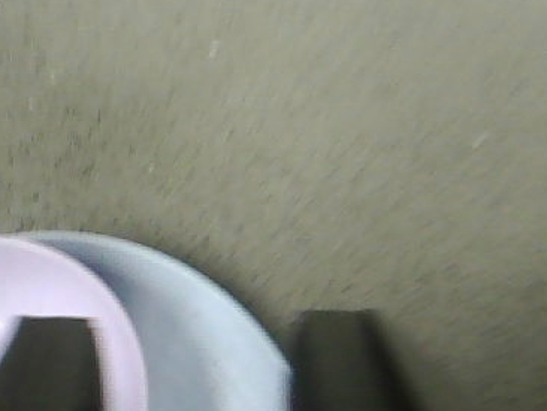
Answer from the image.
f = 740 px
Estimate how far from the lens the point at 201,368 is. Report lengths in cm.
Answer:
About 31.2 cm from the camera.
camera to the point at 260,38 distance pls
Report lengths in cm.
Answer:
Its depth is about 44.1 cm.
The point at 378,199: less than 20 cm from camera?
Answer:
nope
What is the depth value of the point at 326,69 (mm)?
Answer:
It's roughly 435 mm from the lens.
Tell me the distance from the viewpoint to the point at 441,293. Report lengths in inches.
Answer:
14.4 in, roughly.
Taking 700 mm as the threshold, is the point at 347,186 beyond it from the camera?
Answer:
nope
